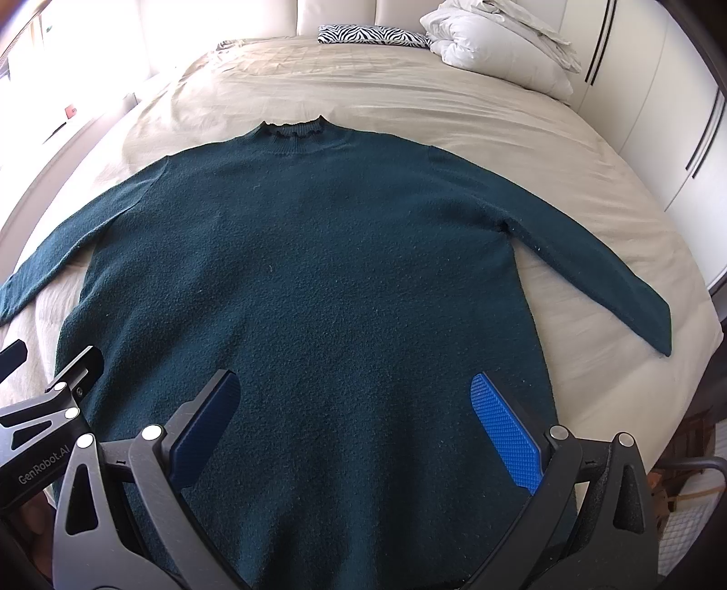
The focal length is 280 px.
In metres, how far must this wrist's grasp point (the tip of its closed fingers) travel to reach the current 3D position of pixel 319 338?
0.09

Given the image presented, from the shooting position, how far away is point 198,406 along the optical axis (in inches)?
3.10

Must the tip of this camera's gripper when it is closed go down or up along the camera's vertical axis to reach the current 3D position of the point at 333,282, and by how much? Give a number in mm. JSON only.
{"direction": "up", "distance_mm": 45}

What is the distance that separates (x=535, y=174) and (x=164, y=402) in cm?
56.2

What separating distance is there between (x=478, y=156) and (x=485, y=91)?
0.50 m

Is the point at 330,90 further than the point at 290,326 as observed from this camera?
Yes

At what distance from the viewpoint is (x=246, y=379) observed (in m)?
0.19

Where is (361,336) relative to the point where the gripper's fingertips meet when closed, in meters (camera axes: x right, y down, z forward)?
(0.003, -0.003, 0.086)

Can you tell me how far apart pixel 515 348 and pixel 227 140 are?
0.47m

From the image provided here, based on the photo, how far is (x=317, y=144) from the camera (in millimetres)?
347

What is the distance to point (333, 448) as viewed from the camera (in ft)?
0.55

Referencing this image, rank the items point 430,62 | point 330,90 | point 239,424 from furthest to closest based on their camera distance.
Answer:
1. point 430,62
2. point 330,90
3. point 239,424

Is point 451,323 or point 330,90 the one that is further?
point 330,90

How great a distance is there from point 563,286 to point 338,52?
1.12m

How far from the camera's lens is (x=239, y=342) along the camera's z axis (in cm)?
20.3

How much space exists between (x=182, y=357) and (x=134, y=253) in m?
0.14

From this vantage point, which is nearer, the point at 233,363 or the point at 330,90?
the point at 233,363

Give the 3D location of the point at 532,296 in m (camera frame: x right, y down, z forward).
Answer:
(0.178, 0.003, 0.243)

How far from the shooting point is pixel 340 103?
441 millimetres

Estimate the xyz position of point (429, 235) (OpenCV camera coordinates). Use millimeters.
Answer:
(72, -57, 268)

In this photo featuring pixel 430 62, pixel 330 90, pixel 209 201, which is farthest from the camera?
pixel 430 62

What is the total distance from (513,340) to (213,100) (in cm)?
71.6

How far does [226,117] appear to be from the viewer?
40.5 cm

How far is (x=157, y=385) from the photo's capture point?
6.86 inches

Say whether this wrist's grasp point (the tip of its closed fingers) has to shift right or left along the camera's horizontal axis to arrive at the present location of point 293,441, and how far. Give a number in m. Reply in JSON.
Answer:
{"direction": "left", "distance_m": 0.044}

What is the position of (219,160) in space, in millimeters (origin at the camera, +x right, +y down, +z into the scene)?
(-187, -181, 318)

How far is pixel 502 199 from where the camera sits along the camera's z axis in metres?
0.32
